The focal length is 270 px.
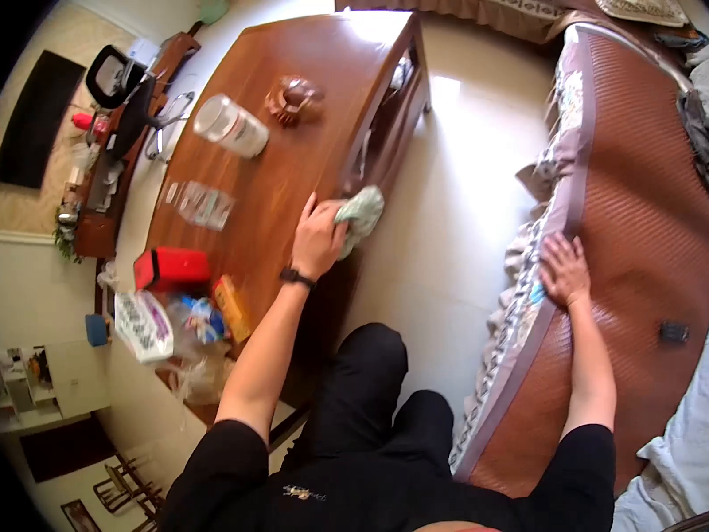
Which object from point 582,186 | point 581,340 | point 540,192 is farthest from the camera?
point 540,192

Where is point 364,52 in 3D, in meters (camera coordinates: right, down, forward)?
(0.009, -0.491, 0.488)

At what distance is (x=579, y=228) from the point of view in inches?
17.72

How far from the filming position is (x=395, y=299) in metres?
0.913

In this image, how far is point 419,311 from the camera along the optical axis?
3.003 ft

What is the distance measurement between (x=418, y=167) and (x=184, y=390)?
39.15 inches

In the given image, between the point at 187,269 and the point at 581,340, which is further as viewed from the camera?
the point at 187,269

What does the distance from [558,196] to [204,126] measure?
79.3 cm

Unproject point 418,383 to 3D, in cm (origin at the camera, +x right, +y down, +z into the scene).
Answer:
(21.7, 40.7, 86.5)

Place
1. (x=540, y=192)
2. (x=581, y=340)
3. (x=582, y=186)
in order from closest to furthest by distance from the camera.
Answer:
(x=581, y=340) → (x=582, y=186) → (x=540, y=192)

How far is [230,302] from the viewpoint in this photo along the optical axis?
0.531m

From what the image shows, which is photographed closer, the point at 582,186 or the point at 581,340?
the point at 581,340

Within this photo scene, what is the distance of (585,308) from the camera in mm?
407

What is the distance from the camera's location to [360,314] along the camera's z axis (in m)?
0.864

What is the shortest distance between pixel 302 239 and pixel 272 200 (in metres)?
0.146

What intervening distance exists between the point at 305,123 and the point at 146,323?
510 mm

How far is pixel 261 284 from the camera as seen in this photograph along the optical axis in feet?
1.766

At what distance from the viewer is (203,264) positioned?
536 mm

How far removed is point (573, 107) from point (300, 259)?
77.5 cm

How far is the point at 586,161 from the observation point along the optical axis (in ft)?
1.379

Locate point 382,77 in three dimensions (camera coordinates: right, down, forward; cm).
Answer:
(5.1, -41.1, 49.1)

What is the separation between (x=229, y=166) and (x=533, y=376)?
865 millimetres
